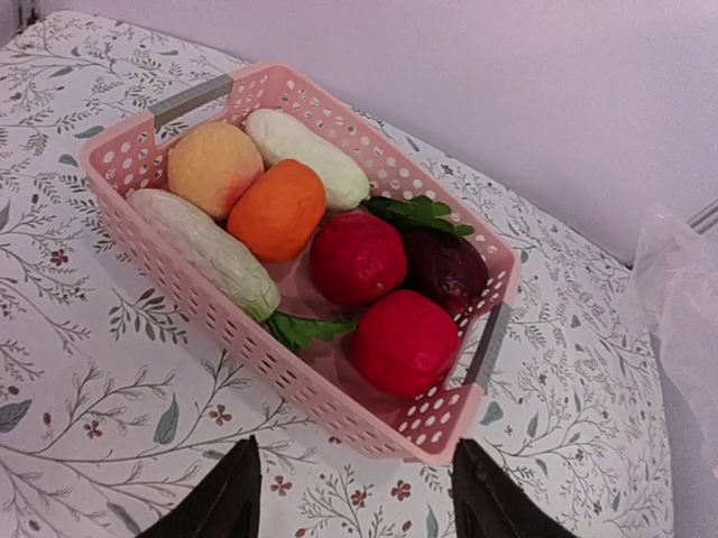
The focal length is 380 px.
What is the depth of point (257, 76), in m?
0.301
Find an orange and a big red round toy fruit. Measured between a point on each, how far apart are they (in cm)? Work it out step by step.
Orange: at (277, 213), depth ≈ 24.7 cm
Big red round toy fruit: at (407, 336), depth ≈ 23.9 cm
Difference across the image ≈ 11.6 cm
Depth difference = 24.7 - 23.9 = 0.8 cm
Straight-line distance = sqrt(difference across the image^2 + depth difference^2) = sqrt(11.6^2 + 0.8^2) = 11.6 cm
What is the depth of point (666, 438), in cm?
44.9
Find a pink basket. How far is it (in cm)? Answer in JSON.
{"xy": [123, 161], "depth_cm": 22.4}
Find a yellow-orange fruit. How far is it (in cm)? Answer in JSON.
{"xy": [215, 161], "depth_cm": 24.3}
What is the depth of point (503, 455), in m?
0.307
